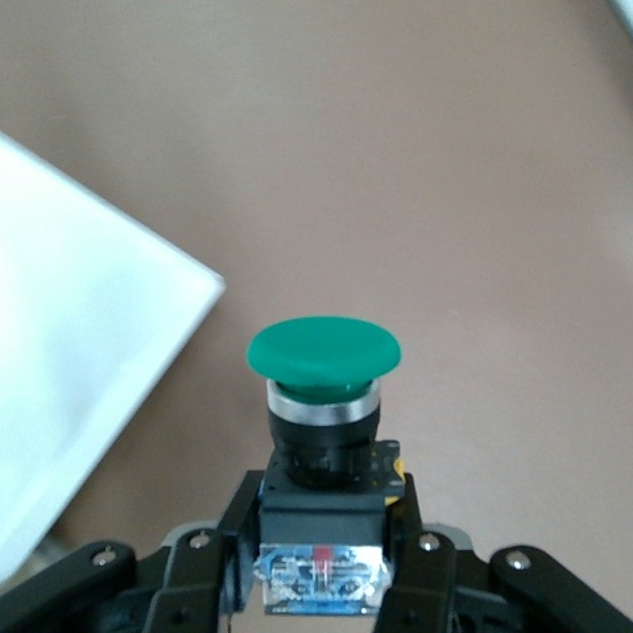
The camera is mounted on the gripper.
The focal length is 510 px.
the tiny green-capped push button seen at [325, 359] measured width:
3.9 centimeters
